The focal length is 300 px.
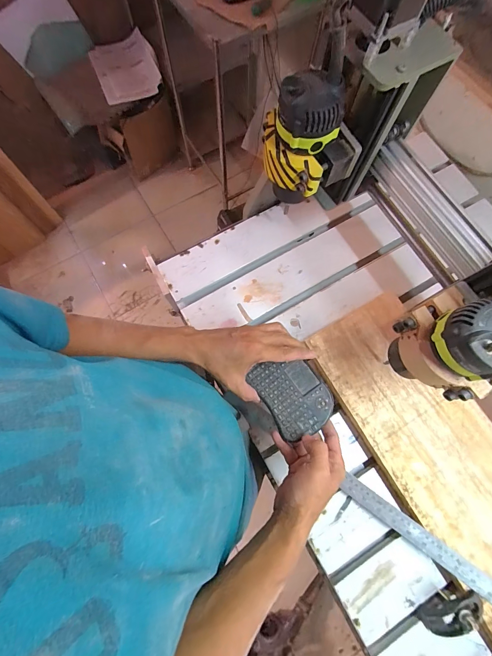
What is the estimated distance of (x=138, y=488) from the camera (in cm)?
22.5

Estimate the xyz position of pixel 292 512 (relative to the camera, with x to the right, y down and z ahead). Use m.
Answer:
(0.055, 0.217, 0.361)

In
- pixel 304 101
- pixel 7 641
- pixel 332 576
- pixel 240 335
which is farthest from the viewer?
pixel 332 576

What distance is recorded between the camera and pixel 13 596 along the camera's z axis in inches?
5.36

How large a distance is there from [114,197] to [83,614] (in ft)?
5.738

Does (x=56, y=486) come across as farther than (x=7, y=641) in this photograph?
Yes

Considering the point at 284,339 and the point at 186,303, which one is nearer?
the point at 284,339

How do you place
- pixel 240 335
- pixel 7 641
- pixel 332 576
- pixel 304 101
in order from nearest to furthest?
pixel 7 641 < pixel 304 101 < pixel 240 335 < pixel 332 576

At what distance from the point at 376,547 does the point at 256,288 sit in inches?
18.81

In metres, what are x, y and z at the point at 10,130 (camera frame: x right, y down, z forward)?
(-1.091, -0.919, 1.368)

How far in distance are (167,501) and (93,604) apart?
88mm

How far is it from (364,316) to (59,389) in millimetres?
487

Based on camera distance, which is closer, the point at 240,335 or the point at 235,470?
the point at 235,470

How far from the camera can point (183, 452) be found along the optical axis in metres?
0.297

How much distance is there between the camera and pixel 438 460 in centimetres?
48.8

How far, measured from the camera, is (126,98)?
115.6cm

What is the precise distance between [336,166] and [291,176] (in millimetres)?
60

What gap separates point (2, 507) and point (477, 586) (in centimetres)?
61.3

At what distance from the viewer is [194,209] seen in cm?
153.2

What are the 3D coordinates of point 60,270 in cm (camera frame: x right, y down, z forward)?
(-87.6, -27.5, 141.4)

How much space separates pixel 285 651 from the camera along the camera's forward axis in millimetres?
1013

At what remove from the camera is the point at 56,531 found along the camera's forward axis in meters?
0.169

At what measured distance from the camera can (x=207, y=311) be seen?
57.5 centimetres
